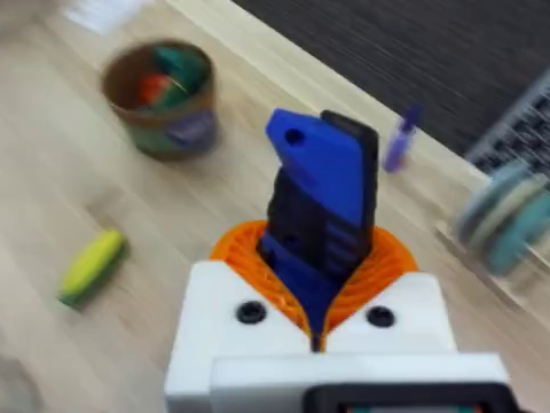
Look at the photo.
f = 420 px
**Where along the depth axis is the spot at (101,172), counting from the camera? Write numbers in words.**
Fifty-six centimetres

**hey which is further back, the spot at (80,188) or the spot at (350,44)**
The spot at (350,44)

**Which one is less deep in the scene, the spot at (89,126) or the spot at (504,57)?**
The spot at (89,126)

**The spot at (97,231) is how far from the camera? Write numbers in words.**
Fifty-two centimetres

**How far is the spot at (97,231) away from the spot at (350,44)? Write numbers in words.**
One hundred eighty-eight centimetres

